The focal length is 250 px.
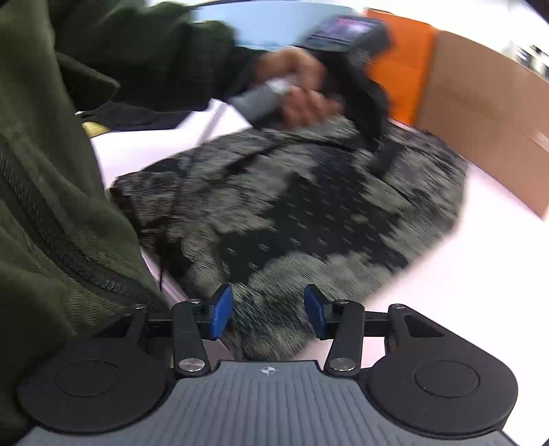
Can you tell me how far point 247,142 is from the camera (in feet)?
1.22

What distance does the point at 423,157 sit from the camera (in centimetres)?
39.7

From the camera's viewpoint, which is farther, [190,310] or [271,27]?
[271,27]

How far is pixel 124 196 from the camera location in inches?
10.03

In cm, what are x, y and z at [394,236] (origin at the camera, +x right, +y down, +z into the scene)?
(13.7, 0.6, 25.0)

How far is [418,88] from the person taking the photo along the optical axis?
0.47 m

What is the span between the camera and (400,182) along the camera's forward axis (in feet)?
1.08

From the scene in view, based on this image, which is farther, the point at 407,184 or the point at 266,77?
the point at 407,184

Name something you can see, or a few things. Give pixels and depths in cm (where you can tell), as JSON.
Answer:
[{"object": "dark green sleeve", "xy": [144, 51]}, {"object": "garment", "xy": [309, 213], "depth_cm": 26.4}]

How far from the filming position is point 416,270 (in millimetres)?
221

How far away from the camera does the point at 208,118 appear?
48.7 centimetres

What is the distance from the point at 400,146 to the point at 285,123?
1.028 feet

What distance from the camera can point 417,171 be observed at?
0.36 m

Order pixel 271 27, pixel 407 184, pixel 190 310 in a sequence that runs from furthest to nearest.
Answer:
pixel 271 27 → pixel 407 184 → pixel 190 310

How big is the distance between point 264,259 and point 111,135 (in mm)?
448

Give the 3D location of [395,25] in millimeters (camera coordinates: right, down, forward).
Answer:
(309, -483, 409)

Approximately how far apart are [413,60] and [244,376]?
2.223ft

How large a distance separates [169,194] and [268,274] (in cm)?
14.5
